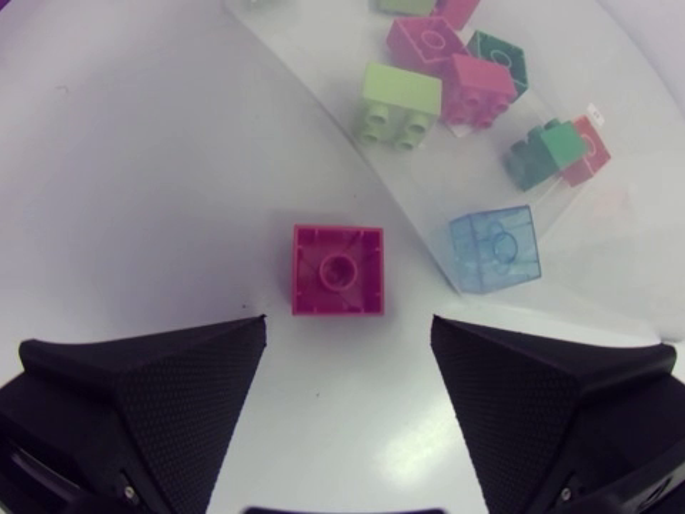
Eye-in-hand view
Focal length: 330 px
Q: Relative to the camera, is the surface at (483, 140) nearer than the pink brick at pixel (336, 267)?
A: No.
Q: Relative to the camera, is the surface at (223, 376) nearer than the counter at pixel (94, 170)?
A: Yes.
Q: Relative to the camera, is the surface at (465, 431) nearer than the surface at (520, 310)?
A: Yes.
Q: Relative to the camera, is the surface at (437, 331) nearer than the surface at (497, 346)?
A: No.
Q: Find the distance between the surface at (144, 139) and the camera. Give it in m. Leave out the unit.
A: 0.132
